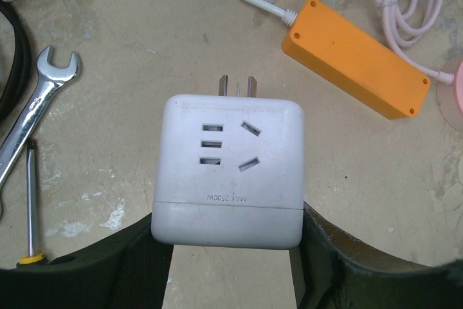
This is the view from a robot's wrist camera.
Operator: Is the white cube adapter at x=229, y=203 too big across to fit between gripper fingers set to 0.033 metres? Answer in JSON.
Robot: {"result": true}
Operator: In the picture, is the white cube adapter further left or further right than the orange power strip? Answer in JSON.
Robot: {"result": "left"}
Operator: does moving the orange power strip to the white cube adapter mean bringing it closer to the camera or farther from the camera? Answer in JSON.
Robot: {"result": "closer"}
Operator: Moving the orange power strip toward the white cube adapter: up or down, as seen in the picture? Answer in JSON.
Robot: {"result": "down"}
